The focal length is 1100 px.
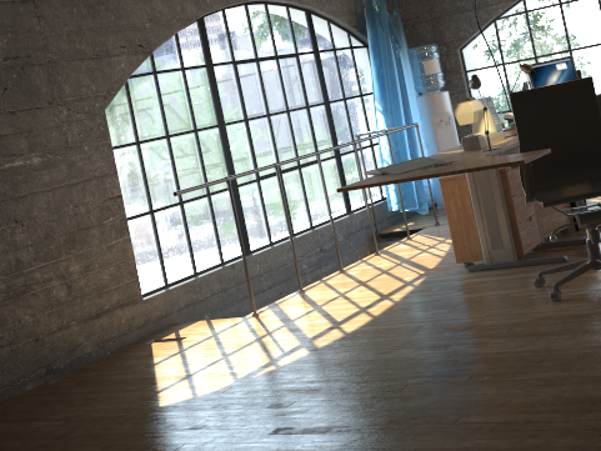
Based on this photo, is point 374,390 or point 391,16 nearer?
point 374,390

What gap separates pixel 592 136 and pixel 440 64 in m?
4.32

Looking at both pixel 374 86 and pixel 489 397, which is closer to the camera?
pixel 489 397

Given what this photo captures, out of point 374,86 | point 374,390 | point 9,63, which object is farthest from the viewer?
point 374,86

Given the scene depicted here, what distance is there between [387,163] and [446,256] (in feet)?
7.39

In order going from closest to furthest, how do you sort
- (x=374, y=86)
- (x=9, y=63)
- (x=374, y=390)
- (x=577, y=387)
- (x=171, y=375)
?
(x=577, y=387) < (x=374, y=390) < (x=171, y=375) < (x=9, y=63) < (x=374, y=86)

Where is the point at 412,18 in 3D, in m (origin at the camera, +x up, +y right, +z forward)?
(1.93, 1.05, 10.14)

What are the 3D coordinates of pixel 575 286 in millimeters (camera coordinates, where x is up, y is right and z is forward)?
(-299, 1378, 5646)

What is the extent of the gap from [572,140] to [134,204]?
106 ft

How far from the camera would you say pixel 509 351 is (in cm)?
467

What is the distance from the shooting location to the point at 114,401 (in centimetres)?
523

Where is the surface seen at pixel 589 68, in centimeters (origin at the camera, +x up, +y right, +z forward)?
(344, 632, 2401)

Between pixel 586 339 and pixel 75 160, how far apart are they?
312cm

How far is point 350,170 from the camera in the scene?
119 ft

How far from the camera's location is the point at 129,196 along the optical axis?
121 feet

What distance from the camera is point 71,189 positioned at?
248 inches

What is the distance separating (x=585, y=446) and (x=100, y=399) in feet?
8.63

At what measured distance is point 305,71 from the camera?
38529 mm

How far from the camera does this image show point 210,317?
7277 millimetres

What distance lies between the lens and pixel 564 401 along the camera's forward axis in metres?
3.88

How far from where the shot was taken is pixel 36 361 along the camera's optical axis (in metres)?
5.95

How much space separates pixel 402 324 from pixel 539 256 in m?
1.43

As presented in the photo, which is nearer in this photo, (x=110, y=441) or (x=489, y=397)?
(x=489, y=397)
